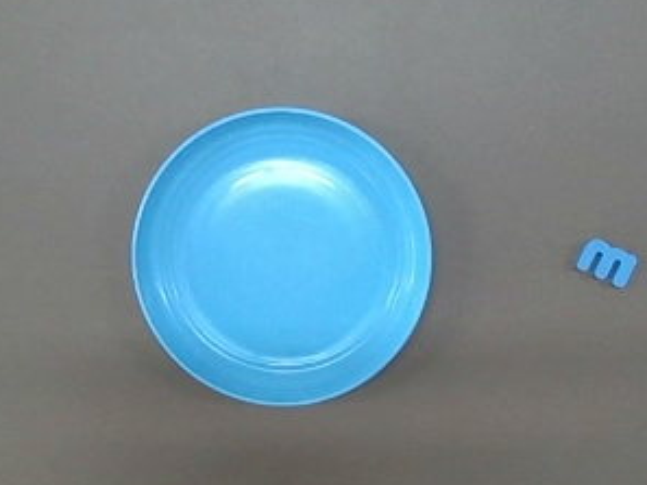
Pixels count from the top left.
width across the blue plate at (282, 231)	7.7 in.
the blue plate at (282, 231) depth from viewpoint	22.5 in.
